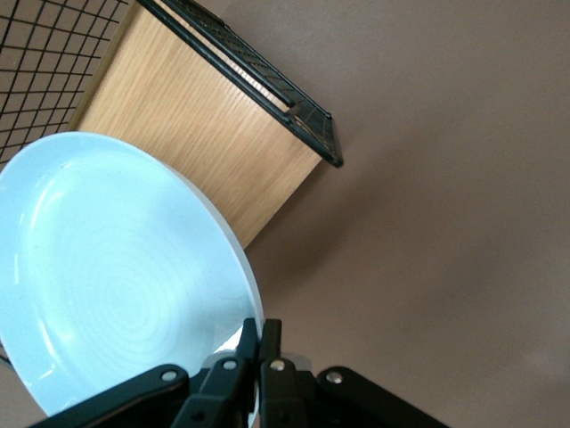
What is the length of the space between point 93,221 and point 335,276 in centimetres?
31.7

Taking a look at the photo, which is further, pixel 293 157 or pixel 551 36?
pixel 551 36

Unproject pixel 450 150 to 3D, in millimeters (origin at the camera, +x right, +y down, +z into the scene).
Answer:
(178, -71, 375)

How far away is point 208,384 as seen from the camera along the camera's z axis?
105 mm

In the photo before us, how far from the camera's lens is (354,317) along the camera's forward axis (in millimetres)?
462

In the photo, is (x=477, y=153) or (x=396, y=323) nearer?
(x=477, y=153)

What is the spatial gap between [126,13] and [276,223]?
0.27 m

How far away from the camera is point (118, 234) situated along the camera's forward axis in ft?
0.60

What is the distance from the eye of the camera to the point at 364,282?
0.44 m

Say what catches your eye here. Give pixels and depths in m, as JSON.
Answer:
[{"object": "plate", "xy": [115, 268], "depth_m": 0.191}]

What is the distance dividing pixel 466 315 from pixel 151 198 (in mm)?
427

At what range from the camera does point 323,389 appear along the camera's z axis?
105 mm

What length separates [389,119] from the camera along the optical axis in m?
0.37

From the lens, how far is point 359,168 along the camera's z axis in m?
0.39

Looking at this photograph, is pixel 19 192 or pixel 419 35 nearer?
pixel 19 192

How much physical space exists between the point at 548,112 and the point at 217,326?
0.39 meters

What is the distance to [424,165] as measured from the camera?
1.257ft

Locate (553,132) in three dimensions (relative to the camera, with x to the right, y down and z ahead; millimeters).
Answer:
(279, -87, 357)
